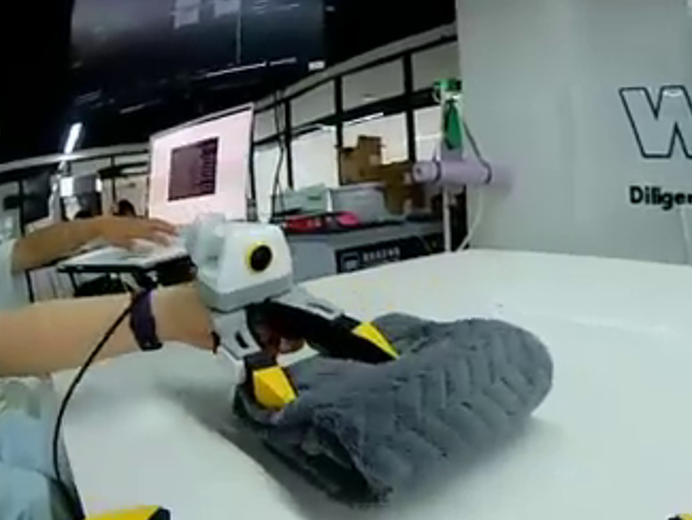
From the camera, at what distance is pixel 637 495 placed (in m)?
0.180

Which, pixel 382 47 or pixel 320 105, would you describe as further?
pixel 320 105

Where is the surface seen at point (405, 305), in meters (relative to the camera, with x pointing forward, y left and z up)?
(0.620, -0.083, -0.064)

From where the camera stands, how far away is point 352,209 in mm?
2846

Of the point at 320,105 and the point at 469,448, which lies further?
the point at 320,105

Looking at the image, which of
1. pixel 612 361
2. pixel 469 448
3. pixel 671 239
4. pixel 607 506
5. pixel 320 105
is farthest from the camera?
pixel 320 105

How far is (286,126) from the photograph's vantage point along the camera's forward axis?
16.306 feet

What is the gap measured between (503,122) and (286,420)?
9.092 feet

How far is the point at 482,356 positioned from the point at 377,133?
3.934m

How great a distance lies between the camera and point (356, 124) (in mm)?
4202

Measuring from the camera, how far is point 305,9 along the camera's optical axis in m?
0.729

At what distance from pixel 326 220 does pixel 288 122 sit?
2729mm

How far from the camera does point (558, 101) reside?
92.67 inches

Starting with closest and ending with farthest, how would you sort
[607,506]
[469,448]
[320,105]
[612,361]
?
1. [607,506]
2. [469,448]
3. [612,361]
4. [320,105]

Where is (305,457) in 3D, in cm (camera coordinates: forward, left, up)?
(25.9, 2.8, -12.1)

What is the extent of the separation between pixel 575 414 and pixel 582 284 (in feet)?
1.442

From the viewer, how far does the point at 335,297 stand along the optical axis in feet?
2.358

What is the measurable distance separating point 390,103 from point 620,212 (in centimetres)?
233.0

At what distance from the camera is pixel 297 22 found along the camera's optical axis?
28.93 inches

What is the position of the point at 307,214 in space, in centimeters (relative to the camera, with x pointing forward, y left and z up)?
(288.7, 25.0, 29.4)

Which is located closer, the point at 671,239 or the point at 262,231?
the point at 262,231

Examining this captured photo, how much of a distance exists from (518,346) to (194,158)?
0.767m

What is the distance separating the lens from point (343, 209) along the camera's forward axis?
2869 mm
